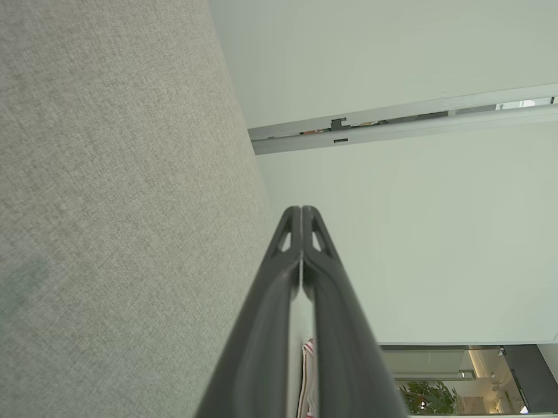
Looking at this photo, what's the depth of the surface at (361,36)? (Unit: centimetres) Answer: 54.8 cm.
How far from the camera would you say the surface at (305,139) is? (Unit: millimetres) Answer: 696 mm.
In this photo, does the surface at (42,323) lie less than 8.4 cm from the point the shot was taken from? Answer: Nope.
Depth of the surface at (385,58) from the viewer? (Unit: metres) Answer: 0.562 m.
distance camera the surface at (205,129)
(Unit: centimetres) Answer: 27.0 cm.
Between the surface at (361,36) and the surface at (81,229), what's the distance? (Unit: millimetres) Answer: 603 mm.
